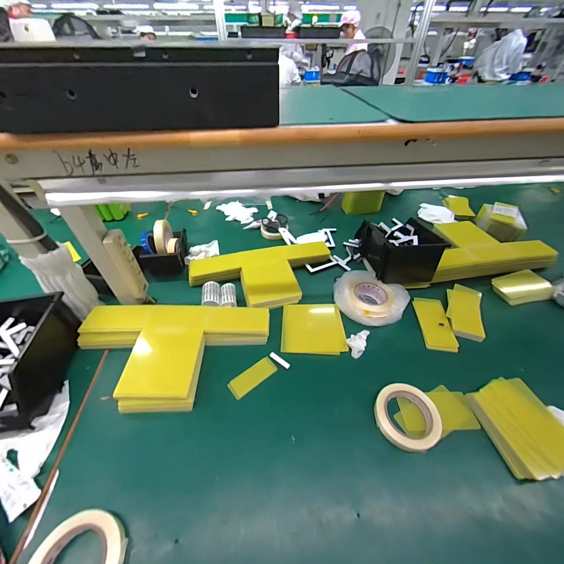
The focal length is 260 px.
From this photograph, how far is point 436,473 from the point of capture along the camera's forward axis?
0.429m

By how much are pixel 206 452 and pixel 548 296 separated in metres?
0.901

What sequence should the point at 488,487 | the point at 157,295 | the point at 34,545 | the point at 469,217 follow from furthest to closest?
the point at 469,217
the point at 157,295
the point at 488,487
the point at 34,545

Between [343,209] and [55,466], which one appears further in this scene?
[343,209]

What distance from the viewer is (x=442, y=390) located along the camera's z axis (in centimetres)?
52.6

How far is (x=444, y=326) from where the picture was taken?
24.68 inches

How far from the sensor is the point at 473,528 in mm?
372

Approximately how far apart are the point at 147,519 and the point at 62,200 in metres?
0.482

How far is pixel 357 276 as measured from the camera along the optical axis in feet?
2.191

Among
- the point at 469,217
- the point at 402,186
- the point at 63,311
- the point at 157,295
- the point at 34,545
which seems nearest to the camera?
the point at 34,545

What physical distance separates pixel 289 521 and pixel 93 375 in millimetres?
471

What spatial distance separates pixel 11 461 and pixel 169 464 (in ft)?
0.832

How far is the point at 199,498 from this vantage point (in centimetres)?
39.6

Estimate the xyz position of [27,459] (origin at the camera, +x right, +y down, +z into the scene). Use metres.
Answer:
(-0.419, 0.292, 0.421)

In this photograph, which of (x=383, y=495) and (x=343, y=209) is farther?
(x=343, y=209)

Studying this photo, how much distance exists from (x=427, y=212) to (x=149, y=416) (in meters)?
1.070

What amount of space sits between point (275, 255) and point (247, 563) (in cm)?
63.4

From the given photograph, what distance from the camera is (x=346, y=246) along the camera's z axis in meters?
0.852

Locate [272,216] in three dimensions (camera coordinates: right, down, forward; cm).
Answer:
(-3.7, -24.9, 96.7)

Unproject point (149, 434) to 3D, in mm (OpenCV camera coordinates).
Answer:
(-238, 275, 462)

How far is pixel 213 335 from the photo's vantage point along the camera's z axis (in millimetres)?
582

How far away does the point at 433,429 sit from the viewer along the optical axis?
1.502 feet
